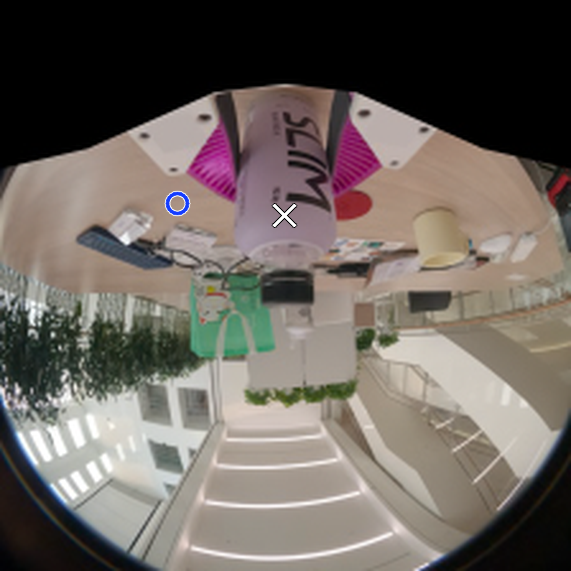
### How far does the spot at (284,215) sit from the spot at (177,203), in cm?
27.3cm.

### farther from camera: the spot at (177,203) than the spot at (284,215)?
Yes.

